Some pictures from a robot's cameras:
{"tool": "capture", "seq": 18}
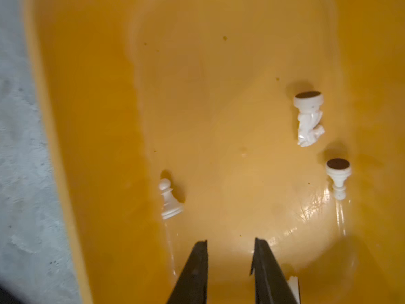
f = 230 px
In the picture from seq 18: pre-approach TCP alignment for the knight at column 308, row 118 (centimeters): right 5.0 / up 2.6
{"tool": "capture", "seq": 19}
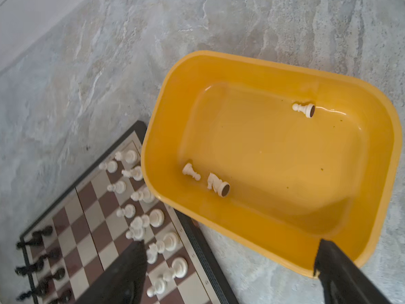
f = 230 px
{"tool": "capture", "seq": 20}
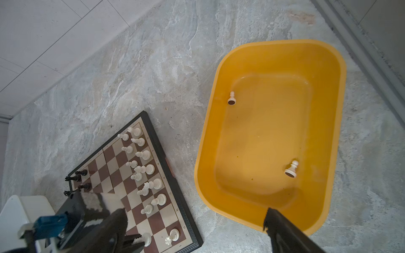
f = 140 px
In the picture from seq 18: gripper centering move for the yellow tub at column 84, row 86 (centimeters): left 7.5 / up 4.9
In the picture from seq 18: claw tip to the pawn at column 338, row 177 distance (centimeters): 8.8
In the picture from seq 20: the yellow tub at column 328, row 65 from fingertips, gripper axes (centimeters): right 18.3 / up 8.1 / forward 14.8
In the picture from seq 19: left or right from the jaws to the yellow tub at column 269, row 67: right
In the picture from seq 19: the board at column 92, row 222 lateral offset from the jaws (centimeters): left 20.2
